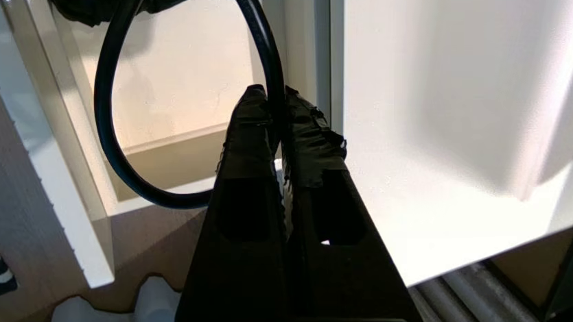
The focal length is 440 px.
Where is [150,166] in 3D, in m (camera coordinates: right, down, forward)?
(-0.124, 0.005, 0.392)

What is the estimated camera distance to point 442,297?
733 millimetres

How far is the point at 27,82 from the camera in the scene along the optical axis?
220mm

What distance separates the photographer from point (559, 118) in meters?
0.410

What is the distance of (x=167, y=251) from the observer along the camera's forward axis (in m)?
0.902

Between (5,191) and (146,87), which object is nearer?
(146,87)

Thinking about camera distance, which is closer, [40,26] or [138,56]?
[40,26]

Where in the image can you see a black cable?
(104, 87)

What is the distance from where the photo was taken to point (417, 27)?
29.4cm

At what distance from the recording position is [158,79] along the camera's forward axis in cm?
37.7

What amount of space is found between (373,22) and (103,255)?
239 millimetres

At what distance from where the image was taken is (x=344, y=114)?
1.019 feet

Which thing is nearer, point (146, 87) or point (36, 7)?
point (36, 7)

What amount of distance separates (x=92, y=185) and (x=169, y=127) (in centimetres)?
10.4

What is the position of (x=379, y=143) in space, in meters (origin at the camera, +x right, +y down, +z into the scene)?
(0.068, -0.014, 0.341)

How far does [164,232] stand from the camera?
2.853ft

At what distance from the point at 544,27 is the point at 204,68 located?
0.266 meters

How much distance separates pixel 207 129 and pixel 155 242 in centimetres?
52.8
